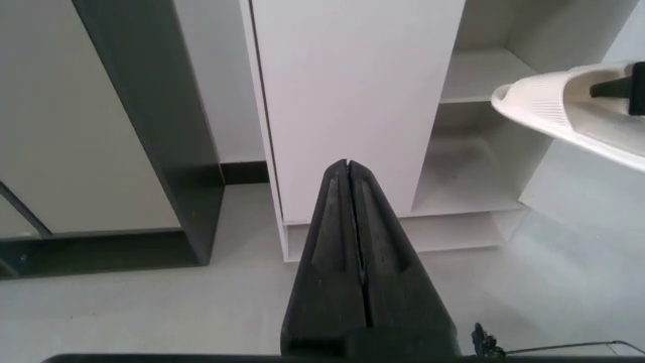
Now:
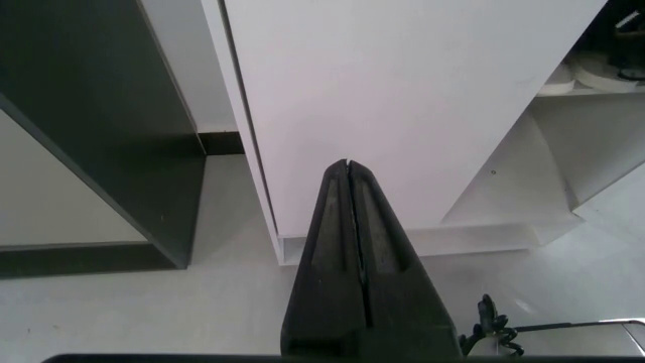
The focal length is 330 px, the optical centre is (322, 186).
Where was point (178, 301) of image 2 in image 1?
[198, 294]
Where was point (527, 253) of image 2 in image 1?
[498, 251]
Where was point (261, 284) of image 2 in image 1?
[269, 279]
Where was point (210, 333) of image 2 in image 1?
[224, 318]
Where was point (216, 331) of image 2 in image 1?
[230, 316]
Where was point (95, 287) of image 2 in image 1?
[128, 284]
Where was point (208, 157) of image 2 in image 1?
[226, 186]
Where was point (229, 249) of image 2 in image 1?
[242, 253]
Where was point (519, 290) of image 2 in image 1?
[493, 279]
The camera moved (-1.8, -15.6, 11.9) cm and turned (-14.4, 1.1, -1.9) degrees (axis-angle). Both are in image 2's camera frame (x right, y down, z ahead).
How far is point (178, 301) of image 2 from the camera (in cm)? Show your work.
Same point in image 1: (198, 294)
Lens distortion: small
With the camera's turn undone = (198, 294) rotated by (14.4, -1.1, 1.9) degrees = (195, 204)
Disparity in y = 204 − 301 = -97 px
Pixels from centre = 204 − 186 = 18 px
Depth = (focal length × move down − pixels from centre × move ahead) / disparity = (330 × (-15.6) − 18 × 11.9) / (-97) = (-5148 − 214.2) / (-97) = -5362.2 / (-97) = 55.3 cm
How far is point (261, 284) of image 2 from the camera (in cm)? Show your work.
Same point in image 1: (269, 279)
Lens distortion: small
With the camera's turn undone = (269, 279) rotated by (14.4, -1.1, 1.9) degrees = (263, 192)
Disparity in y = 192 − 284 = -92 px
Pixels from centre = 192 − 186 = 6 px
Depth = (focal length × move down − pixels from centre × move ahead) / disparity = (330 × (-15.6) − 6 × 11.9) / (-92) = (-5148 − 71.4) / (-92) = -5219.4 / (-92) = 56.7 cm
